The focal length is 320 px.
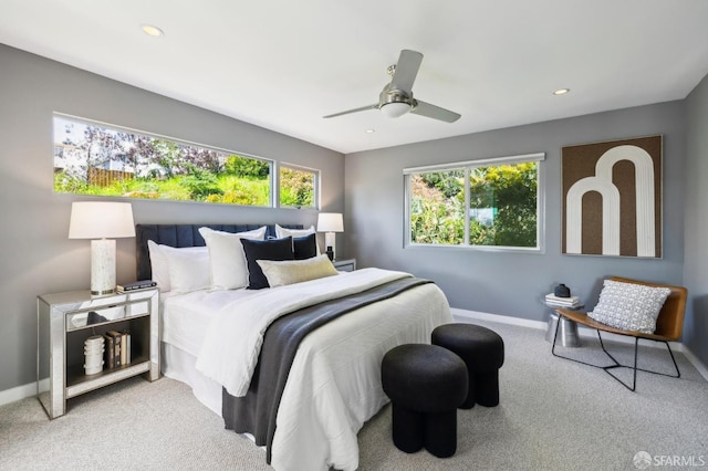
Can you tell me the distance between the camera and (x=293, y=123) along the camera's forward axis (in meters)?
4.02

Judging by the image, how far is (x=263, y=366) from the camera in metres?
1.79

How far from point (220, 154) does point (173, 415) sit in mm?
2742

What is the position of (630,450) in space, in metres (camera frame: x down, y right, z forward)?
(1.24, 1.59, 1.84)

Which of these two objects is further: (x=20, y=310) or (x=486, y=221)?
(x=486, y=221)

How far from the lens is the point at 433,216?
487 cm

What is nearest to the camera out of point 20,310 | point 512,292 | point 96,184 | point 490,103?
point 20,310

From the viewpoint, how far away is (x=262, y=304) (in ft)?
6.88

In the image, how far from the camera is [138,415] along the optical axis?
2182 millimetres

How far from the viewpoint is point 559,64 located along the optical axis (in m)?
2.56

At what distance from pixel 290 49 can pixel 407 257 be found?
345 cm

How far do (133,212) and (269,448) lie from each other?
8.08 ft

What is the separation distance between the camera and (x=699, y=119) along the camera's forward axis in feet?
9.42

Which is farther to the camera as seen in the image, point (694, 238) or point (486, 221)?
point (486, 221)

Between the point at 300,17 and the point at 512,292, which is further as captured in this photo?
the point at 512,292

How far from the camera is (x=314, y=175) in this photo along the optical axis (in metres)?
5.16

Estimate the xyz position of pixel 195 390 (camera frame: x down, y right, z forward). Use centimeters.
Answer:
(117, -119, 240)

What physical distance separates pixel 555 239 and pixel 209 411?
13.3 feet

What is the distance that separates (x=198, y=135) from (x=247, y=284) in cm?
180

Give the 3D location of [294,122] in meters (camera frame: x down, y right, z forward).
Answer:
(-1.41, -0.74, 3.97)

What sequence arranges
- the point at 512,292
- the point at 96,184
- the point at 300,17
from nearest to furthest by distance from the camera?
the point at 300,17, the point at 96,184, the point at 512,292

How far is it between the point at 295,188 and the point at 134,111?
2215mm

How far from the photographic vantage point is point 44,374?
246 centimetres
